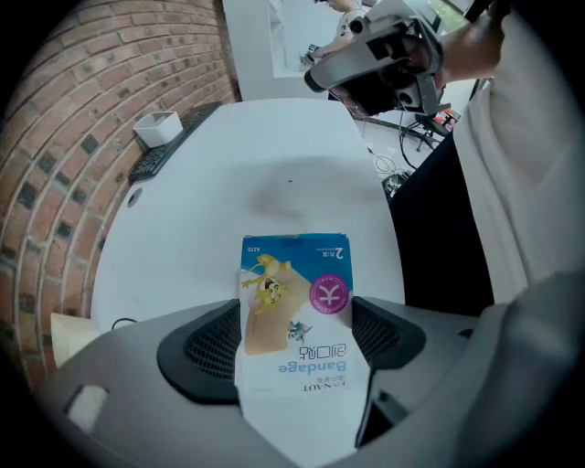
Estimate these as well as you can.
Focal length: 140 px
The vector from the surface at (201, 157) to the small bandage box located at (294, 283) has a length of 33.2cm.
Depth-wise, of the small bandage box located at (294, 283) and the surface at (228, 273), the nearer is the small bandage box located at (294, 283).
The depth of the surface at (306, 304) is 8.1cm.
Depth-wise, the surface at (189, 260) exceeds the surface at (332, 263) by 7.0cm.
The distance between the lens and the surface at (201, 157) is 25.0cm.
The surface at (366, 175) lies at roughly 22.3cm from the camera.
